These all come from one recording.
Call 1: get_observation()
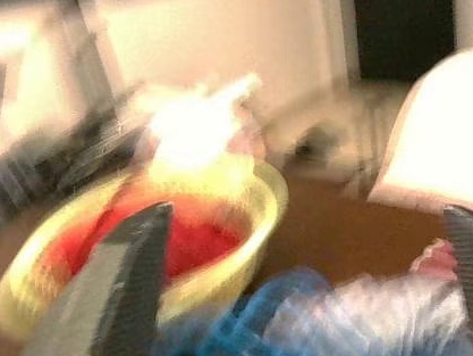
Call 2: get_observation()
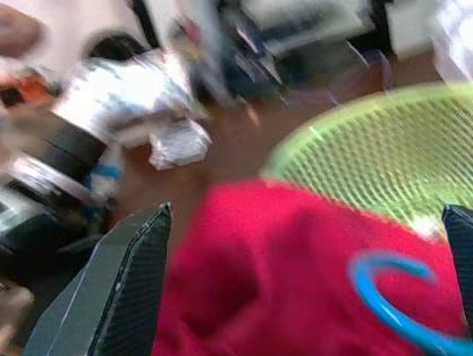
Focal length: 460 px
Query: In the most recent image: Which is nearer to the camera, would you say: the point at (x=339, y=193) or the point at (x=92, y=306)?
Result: The point at (x=92, y=306)
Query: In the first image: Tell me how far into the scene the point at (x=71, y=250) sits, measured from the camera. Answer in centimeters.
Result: About 45.3 cm
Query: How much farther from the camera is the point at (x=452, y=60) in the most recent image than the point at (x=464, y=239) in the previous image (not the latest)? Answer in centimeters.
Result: 48.7 cm
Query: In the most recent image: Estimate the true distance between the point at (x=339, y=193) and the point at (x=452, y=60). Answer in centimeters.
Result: About 26.1 cm
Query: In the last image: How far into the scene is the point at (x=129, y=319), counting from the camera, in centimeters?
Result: About 8.2 cm
